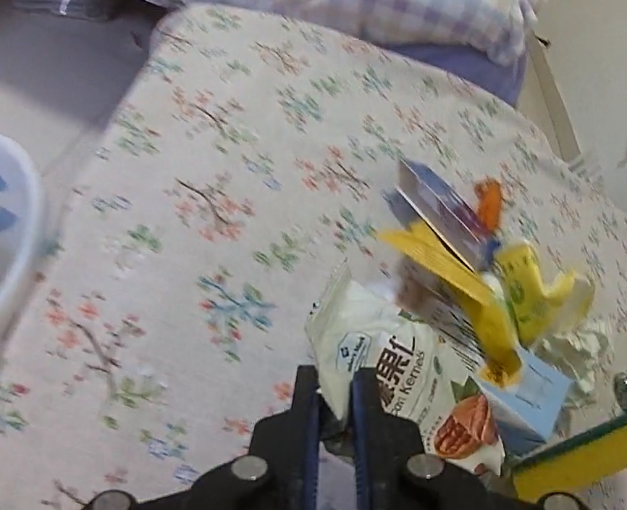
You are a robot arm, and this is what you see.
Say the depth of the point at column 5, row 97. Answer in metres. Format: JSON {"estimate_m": 0.624}
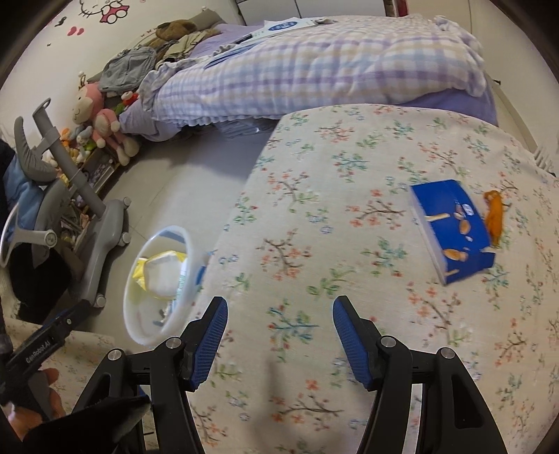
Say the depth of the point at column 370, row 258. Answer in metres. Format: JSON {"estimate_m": 0.187}
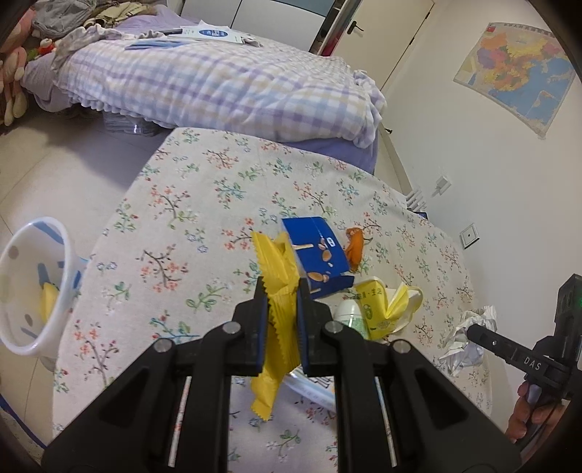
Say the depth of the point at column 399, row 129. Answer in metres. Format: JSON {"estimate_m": 1.733}
